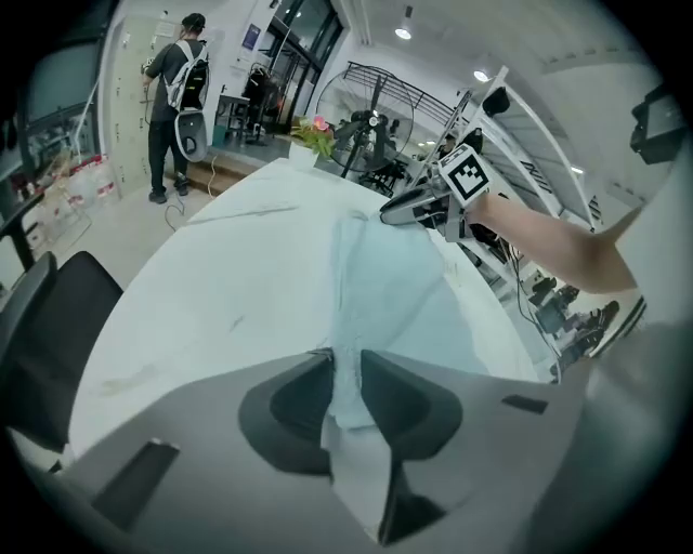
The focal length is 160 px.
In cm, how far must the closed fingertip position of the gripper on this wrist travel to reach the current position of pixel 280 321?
6.5

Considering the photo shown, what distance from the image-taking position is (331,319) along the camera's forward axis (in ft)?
0.480

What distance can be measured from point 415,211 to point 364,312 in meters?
0.203

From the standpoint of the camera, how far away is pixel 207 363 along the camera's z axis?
0.268 feet

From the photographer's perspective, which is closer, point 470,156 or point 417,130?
point 470,156

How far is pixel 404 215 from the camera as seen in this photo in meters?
0.272

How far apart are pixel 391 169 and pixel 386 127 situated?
1.414 metres

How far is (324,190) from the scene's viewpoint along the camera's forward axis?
14.39 inches

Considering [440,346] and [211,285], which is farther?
[440,346]

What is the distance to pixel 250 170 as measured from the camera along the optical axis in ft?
5.143

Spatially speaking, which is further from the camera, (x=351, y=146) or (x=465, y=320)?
(x=351, y=146)

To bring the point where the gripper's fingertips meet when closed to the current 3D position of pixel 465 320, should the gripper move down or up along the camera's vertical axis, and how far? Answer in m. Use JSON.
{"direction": "down", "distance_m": 0.027}

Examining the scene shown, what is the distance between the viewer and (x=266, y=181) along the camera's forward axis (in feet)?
0.954

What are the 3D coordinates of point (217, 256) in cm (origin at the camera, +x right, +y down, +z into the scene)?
(-12.8, -1.6, 13.8)

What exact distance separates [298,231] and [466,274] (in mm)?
433

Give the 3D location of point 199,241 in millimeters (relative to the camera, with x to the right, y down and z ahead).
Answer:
(-156, -34, 139)

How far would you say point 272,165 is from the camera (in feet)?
1.214

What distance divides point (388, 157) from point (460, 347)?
4.749ft

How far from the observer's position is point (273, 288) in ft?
0.474

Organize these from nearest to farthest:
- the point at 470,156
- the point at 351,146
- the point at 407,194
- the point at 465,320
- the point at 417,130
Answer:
the point at 470,156, the point at 465,320, the point at 407,194, the point at 351,146, the point at 417,130

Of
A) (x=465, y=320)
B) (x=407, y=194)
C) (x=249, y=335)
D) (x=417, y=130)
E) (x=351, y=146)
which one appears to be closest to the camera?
(x=249, y=335)

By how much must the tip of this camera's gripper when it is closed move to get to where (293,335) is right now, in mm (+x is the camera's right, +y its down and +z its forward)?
(-49, -3, 13)

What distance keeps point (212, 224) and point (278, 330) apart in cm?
15.6

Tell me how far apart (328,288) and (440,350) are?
0.150 m

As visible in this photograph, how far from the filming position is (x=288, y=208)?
249 millimetres

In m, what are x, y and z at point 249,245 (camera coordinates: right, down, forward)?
(-0.107, -0.032, 0.166)

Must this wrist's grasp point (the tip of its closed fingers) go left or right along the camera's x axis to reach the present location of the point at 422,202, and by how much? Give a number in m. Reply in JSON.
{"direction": "right", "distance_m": 0.120}
